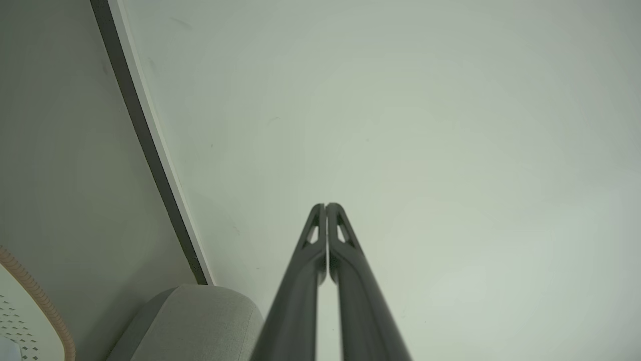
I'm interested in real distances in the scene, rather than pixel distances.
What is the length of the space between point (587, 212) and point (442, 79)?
1.863ft

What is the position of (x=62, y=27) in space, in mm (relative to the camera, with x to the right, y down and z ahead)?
(-461, -266, 419)

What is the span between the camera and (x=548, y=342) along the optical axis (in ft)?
3.102

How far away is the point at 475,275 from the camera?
79.6cm

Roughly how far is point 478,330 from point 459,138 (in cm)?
87.0

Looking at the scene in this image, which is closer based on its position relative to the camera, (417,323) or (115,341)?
(115,341)

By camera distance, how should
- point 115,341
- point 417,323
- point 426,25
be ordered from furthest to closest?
1. point 417,323
2. point 115,341
3. point 426,25

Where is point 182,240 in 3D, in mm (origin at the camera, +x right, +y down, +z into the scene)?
(-438, 218, 797)

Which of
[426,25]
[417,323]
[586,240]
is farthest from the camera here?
[417,323]

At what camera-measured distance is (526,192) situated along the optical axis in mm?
619

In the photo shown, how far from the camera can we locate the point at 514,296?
829 mm

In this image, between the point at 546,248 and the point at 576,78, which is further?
the point at 546,248

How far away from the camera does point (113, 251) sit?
1.809ft

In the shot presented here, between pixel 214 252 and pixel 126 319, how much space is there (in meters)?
0.306

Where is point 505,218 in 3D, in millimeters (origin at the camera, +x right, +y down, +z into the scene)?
(517, 123, 667)

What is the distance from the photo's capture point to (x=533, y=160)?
1.878ft

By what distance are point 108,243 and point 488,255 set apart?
101.8 cm

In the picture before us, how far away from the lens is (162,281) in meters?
0.715

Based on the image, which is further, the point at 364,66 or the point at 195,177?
the point at 195,177

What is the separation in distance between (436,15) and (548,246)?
2.393ft

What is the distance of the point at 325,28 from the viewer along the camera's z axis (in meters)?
0.477

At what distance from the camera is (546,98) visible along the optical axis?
499mm

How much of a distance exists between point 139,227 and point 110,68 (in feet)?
1.257
